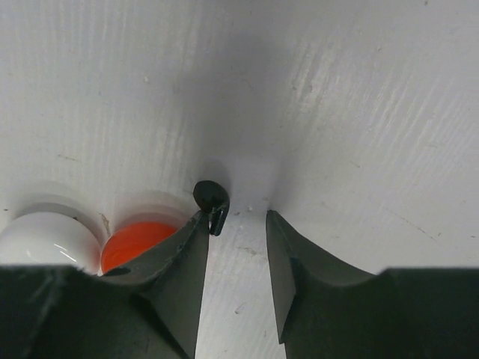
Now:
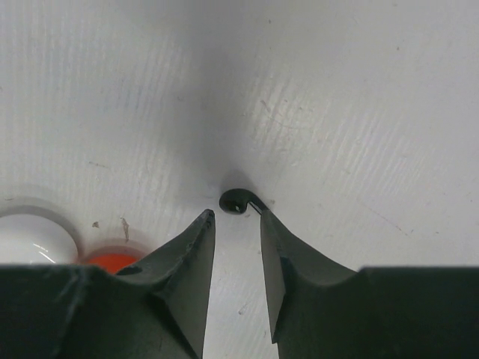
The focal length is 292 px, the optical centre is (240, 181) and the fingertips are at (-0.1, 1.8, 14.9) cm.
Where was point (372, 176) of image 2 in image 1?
[388, 170]
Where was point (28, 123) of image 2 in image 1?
out of view
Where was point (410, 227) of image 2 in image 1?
[437, 230]
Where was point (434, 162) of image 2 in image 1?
[473, 152]
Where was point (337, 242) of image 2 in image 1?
[345, 245]
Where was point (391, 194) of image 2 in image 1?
[413, 191]
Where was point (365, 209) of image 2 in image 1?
[379, 207]
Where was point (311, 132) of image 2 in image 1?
[316, 118]
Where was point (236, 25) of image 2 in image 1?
out of view
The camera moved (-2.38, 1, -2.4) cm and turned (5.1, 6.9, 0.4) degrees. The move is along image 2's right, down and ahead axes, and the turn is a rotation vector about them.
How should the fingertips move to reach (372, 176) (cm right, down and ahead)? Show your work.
In image 1: (388, 170)
Lens distortion: small
Without the rotation = (388, 170) rotated by (-5.1, -6.9, -0.4) degrees = (346, 195)
Shift in x = 346 - 372 = -26 px
Pixels from centre = 346 - 240 = 106 px
Depth = (focal length * move right - pixels from centre * move ahead) / shift = (292 * (-2.38) - 106 * (-2.4)) / (-26) = (-694.96 - (-254.4)) / (-26) = -440.56 / (-26) = 16.9 cm
Right of the camera = (x - centre x) * depth / focal length = (372 - 240) * 16.9 / 292 = 7.6 cm
Down from the camera = (y - centre y) * depth / focal length = (176 - 181) * 16.9 / 292 = -0.3 cm
From the fingertips = (right, down, depth) - fingertips = (7.6, -0.3, 16.9) - (-0.1, 1.8, 14.9) = (7.7, -2.1, 2.0) cm
Would the fingertips close on that exact spot? no
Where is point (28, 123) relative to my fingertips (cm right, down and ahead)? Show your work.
In image 1: out of view, so can't triangulate
Estimated depth: about 13.9 cm
Right of the camera: about -10.3 cm
Down from the camera: about -2.8 cm
From the fingertips = (right, down, depth) - fingertips = (-10.3, -2.8, 13.9) - (-0.1, 1.8, 14.9) = (-10.2, -4.6, -1.0) cm
Would the fingertips close on that exact spot? no
